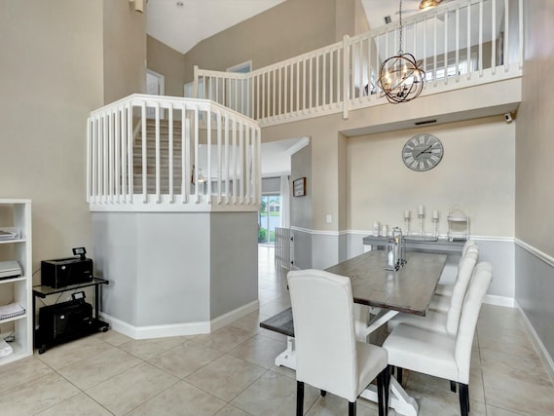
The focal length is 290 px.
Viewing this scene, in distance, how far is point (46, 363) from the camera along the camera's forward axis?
2.42 meters

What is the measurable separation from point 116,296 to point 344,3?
5.66 m

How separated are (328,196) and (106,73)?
11.5 feet

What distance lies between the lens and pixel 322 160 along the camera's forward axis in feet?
15.6

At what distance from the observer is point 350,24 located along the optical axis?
5031mm

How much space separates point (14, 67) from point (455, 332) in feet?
14.7

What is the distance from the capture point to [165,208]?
286cm

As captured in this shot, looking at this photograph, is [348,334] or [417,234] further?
[417,234]

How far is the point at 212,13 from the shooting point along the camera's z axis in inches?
260

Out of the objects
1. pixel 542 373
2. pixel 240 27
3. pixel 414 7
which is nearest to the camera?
pixel 542 373

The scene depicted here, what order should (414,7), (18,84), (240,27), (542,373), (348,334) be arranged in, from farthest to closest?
(240,27) → (414,7) → (18,84) → (542,373) → (348,334)

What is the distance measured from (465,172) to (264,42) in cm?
490

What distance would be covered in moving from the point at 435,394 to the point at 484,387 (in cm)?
40

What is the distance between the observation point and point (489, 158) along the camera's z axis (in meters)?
3.96

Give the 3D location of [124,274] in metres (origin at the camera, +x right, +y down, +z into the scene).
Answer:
(-1.56, 0.68, 2.97)

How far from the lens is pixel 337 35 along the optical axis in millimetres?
5143

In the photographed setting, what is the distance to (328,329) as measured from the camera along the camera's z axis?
4.83ft

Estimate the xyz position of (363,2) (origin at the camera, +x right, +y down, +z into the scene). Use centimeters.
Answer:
(161, -382, 545)

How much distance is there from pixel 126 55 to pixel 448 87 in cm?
463

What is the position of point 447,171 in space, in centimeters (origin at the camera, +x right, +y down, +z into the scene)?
(245, -52, 423)

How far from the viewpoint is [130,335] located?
114 inches

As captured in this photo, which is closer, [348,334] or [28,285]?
[348,334]

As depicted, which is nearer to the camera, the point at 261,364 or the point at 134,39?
the point at 261,364
